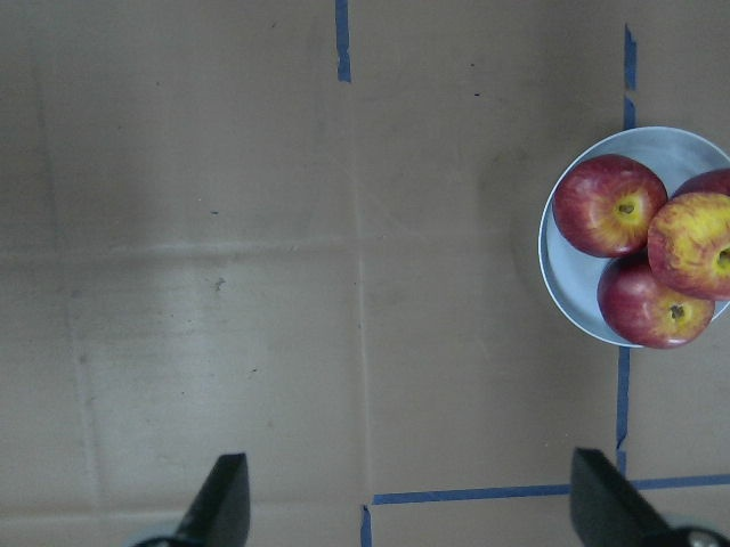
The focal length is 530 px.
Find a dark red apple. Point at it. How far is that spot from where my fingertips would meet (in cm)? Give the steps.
Where the fingertips would meet: pixel (406, 465), depth ≈ 16.0 cm
Dark red apple: pixel (609, 196), depth ≈ 37.9 cm
Ahead = object depth - fingertip depth = 37.9 - 16.0 = 21.9 cm
Right of the fingertips ≈ 16.2 cm
Down from the fingertips ≈ -11.4 cm
Straight-line distance = sqrt(ahead^2 + right^2 + down^2) = sqrt(21.9^2 + 16.2^2 + (-11.4)^2) = 29.5 cm
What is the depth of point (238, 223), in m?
0.45
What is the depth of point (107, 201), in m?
0.45
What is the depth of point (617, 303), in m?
0.42
